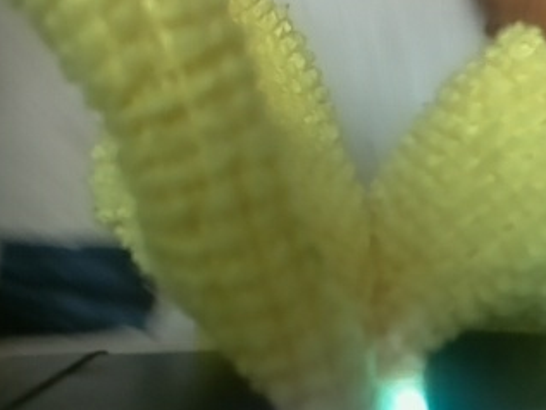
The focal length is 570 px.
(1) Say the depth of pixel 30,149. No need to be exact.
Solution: Approximately 6 inches.
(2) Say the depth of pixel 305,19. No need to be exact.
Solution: Approximately 5 inches.
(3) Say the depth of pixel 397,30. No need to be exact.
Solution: Approximately 5 inches.
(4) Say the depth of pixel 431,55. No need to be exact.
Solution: Approximately 5 inches.
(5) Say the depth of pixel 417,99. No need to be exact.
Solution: Approximately 5 inches.
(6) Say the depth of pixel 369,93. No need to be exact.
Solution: Approximately 5 inches.
